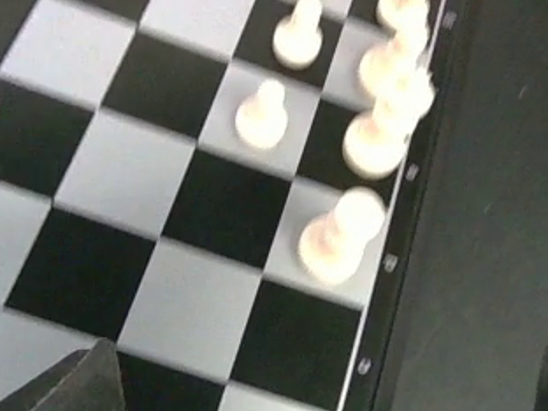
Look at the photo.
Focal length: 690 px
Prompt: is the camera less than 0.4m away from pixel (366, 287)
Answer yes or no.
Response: Yes.

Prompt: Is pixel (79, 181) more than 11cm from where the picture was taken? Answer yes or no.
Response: Yes.

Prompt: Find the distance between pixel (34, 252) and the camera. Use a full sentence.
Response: Pixel (34, 252) has a depth from the camera of 19.6cm.

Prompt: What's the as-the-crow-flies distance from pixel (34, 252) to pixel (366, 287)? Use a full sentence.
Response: The vector from pixel (34, 252) to pixel (366, 287) has a length of 9.5cm.

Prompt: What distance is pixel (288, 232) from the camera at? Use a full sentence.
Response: From the viewpoint of this photo, pixel (288, 232) is 20.8cm away.

